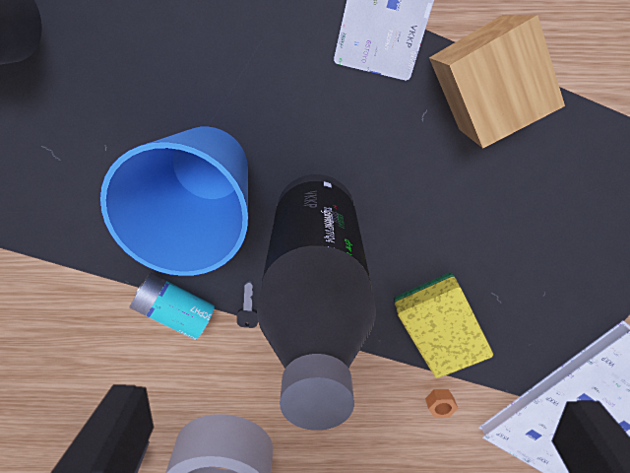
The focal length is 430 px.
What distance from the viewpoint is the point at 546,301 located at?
0.380 meters

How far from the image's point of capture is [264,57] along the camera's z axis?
0.942 feet

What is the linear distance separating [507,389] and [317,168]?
0.990ft

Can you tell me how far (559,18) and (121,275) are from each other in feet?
1.249

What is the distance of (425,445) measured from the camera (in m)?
0.470

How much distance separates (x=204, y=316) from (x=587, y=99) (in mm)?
332

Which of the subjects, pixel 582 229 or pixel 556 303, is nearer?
pixel 582 229

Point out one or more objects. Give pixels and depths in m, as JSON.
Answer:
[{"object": "battery", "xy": [172, 306], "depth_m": 0.346}, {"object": "cup", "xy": [179, 201], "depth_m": 0.312}, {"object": "sponge", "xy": [442, 325], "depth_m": 0.360}, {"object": "card", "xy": [382, 35], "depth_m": 0.280}, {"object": "block", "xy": [499, 78], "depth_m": 0.247}, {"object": "nut", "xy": [441, 407], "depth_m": 0.435}]

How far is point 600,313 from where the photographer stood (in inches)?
15.21

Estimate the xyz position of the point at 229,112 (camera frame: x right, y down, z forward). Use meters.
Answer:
(-0.061, -0.088, 0.304)

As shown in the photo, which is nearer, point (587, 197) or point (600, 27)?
point (600, 27)

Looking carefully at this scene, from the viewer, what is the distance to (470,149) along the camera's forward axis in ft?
1.037

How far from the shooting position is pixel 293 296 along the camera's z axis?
200 mm

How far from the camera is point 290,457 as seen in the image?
0.479 metres

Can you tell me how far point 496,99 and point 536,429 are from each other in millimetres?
357

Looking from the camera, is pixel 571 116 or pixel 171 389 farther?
pixel 171 389

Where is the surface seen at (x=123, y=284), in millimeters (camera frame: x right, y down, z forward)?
(-167, 42, 371)

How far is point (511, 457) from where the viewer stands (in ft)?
1.574
